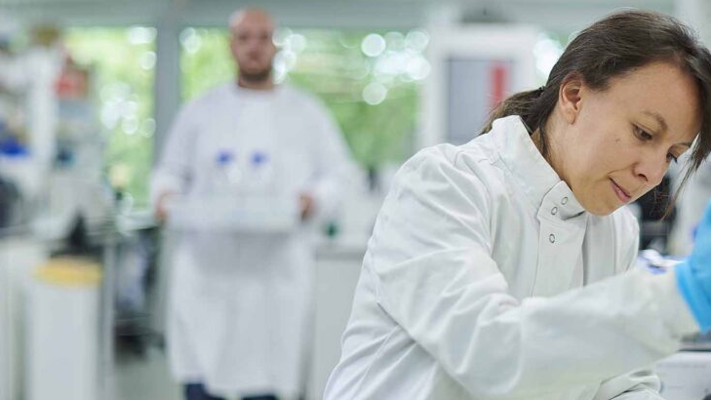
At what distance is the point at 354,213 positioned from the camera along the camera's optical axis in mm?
4763

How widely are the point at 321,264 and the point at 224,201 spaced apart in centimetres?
138

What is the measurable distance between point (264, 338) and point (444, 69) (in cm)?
246

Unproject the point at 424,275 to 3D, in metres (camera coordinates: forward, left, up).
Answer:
(0.96, -0.08, -0.09)

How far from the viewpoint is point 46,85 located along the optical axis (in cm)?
596

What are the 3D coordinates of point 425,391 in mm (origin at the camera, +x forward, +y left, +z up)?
(1047, -89, -241)

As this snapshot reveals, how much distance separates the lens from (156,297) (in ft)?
19.3

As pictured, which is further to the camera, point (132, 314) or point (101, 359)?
point (132, 314)

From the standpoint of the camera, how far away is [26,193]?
15.5 ft

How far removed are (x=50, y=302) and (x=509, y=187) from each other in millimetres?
3206

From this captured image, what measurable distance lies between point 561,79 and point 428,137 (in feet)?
12.1

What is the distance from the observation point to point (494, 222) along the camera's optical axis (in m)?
1.08

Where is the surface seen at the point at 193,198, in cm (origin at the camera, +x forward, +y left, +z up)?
(282, 54, 0)

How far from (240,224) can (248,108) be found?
43 centimetres

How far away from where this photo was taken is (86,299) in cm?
383

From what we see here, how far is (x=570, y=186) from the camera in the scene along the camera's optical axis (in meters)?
1.13

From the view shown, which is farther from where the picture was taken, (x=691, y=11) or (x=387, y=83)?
(x=387, y=83)

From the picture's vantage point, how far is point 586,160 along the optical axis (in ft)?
3.56

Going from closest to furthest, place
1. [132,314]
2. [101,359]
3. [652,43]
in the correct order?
[652,43] < [101,359] < [132,314]

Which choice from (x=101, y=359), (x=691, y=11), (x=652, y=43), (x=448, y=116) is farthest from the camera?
(x=448, y=116)

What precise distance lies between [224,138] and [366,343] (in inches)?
73.5

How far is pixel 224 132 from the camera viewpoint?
114 inches

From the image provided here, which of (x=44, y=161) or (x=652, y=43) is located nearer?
(x=652, y=43)
